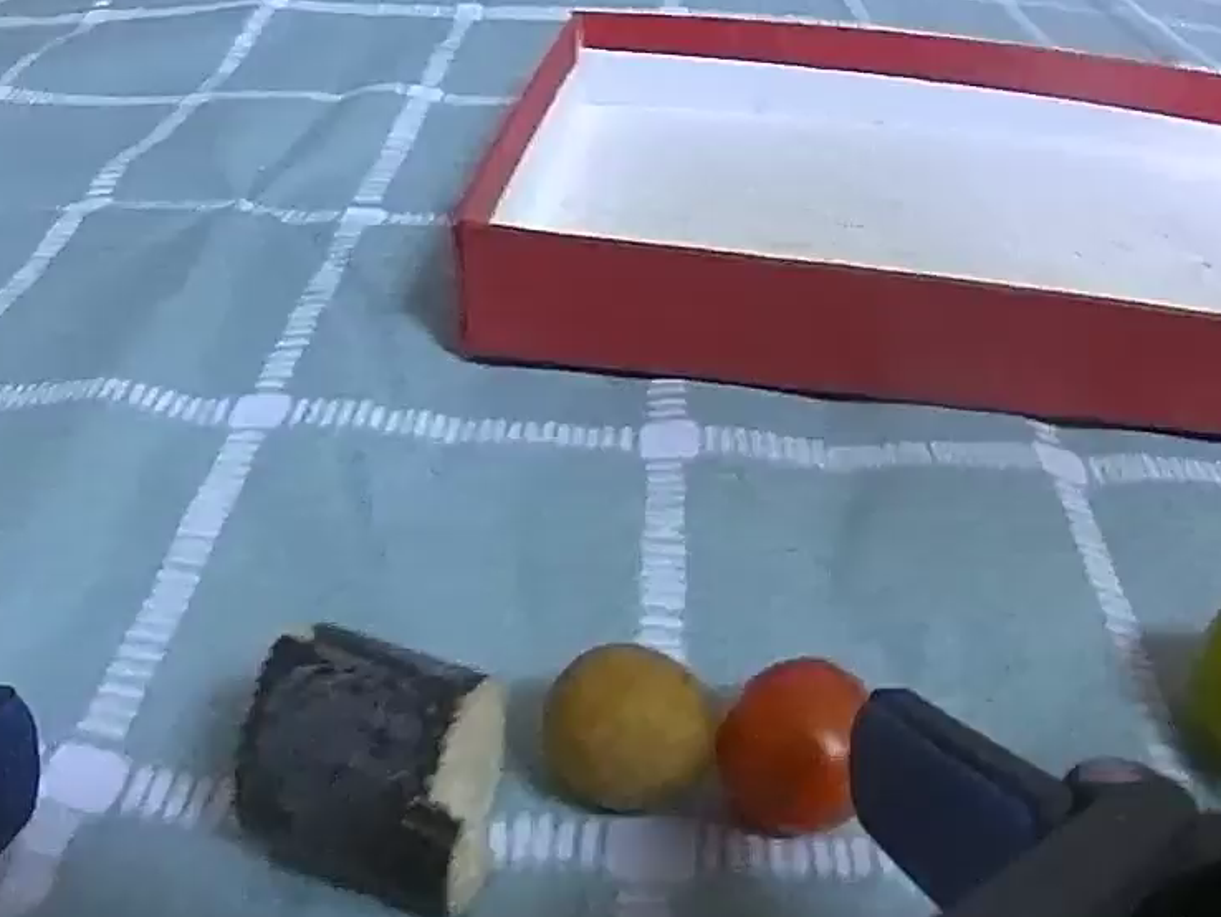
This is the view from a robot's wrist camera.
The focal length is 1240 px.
Question: Determine whether the yellow-brown round fruit at (x=622, y=714) is wider than 57 mm. Reply YES or NO.
Answer: NO

Question: Depth-wise, the small red tomato at (x=788, y=729) or the red box at (x=713, y=199): which comes first?
Answer: the small red tomato

